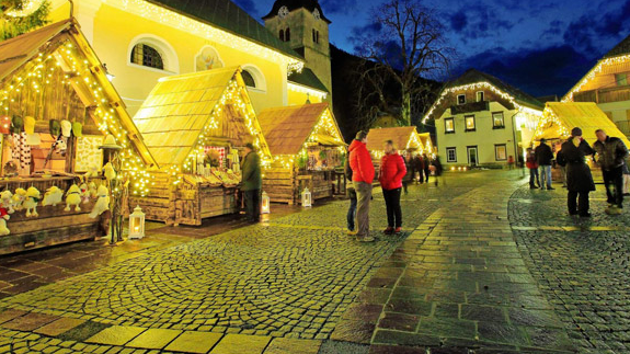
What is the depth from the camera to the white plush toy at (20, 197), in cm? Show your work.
Edge pixels: (21, 187), (17, 210)
True size across the view ~ 40.4 cm
Size in pixels = sqrt((21 - 17)**2 + (210 - 187)**2) = 23 px
Focal length ~ 360 px
Distance = focal length * true size / size in pixels = 360 * 40.4 / 23 = 632.3 cm
